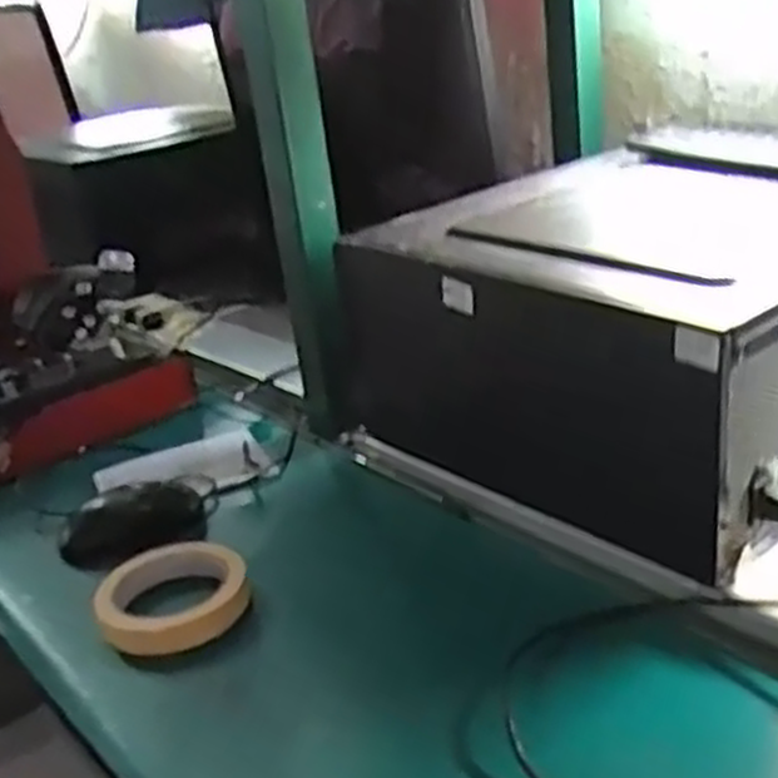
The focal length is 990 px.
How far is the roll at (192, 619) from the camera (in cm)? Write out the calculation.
Opposite edges: (91, 600), (251, 600)
Real size: about 11.2 cm
Size in the image = 251 - 91 = 160 px
Depth = focal length * real size / size in the image = 990 * 11.2 / 160 = 69.3 cm
